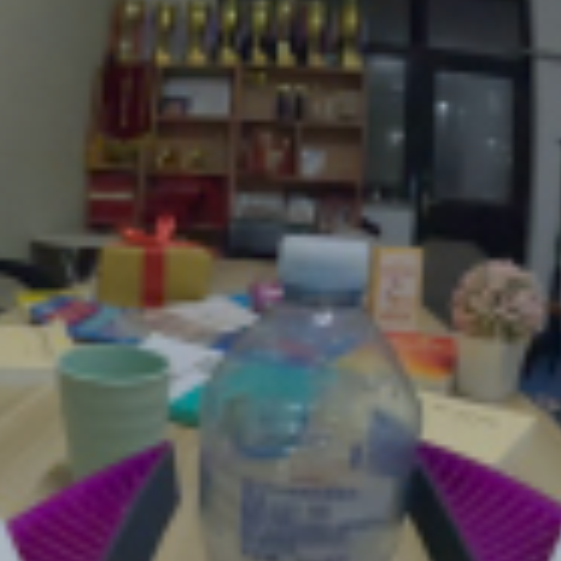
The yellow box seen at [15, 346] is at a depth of 62.0 centimeters.
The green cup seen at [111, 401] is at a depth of 32.1 centimeters.
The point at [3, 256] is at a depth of 248.9 centimeters.
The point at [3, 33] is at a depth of 216.4 centimeters.
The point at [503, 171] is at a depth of 355.2 centimeters.
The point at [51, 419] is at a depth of 47.4 centimeters.
